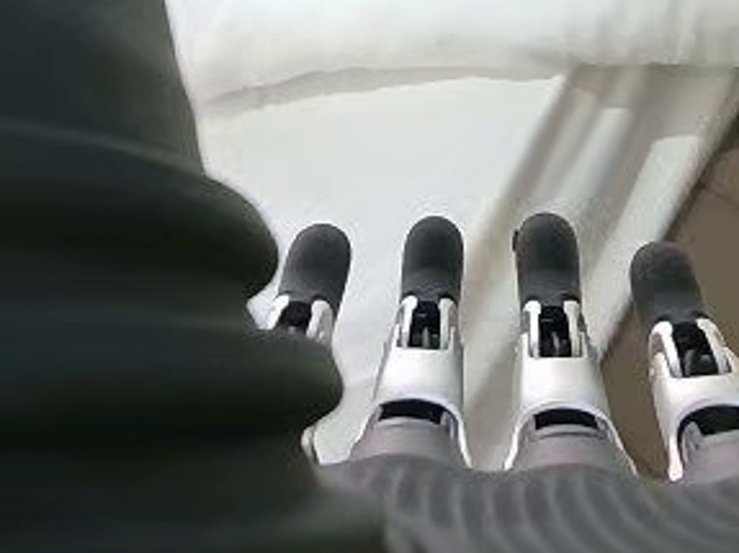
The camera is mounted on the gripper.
**Question:** So how far away from us is the spot at column 611, row 88 in this picture? [mm] Digits only.
**Answer:** 569

**Question:** Estimate the camera's range to the spot at column 529, row 119. [mm] Digits only.
**Answer:** 589

**Question:** Estimate the distance from the camera to the spot at column 598, row 129. [mm] Digits only.
**Answer:** 584

**Question:** Which is nearer to the camera, would you say: the spot at column 449, row 353 or the spot at column 572, row 140?
**Answer:** spot at column 449, row 353

**Question:** Say the depth of the spot at column 312, row 140. [mm] Digits only.
**Answer:** 865

**Question:** Tell me how far into the scene the spot at column 410, row 68 sits, measured from the camera. [mm] Digits only.
**Answer:** 706

**Question:** How long would a straight line from the spot at column 529, row 119 to the spot at column 410, row 68 be? [mm] Digits only.
**Answer:** 160

**Question:** Distance of the spot at column 598, row 129 relative to the spot at column 449, row 353? [mm] Digits only.
**Answer:** 469

